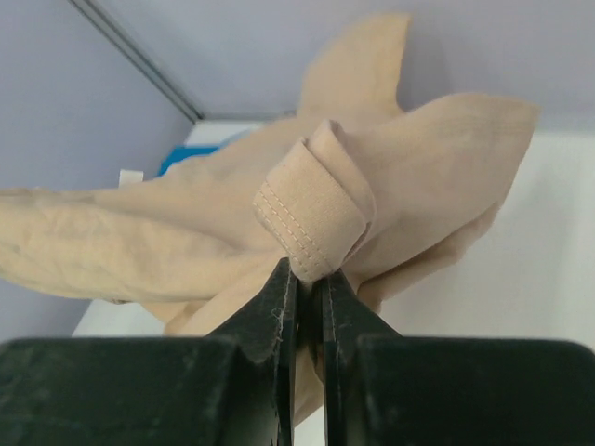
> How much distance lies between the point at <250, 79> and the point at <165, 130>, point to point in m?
0.290m
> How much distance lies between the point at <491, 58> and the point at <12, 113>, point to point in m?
0.769m
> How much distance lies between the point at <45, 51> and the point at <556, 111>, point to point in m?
0.841m
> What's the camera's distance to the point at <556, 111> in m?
0.521m
